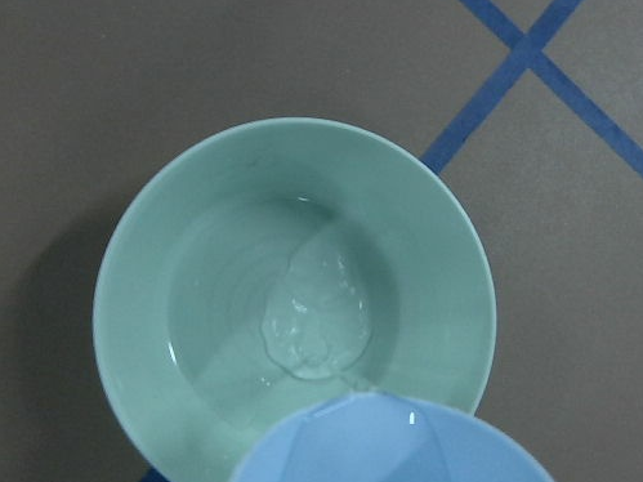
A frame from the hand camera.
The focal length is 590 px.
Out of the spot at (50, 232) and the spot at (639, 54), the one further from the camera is the spot at (639, 54).
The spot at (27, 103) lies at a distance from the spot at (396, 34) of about 14.2 cm.
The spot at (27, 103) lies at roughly 21.2 cm from the camera.
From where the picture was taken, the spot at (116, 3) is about 22.1 cm away.
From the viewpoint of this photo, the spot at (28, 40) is 21.4 cm away.
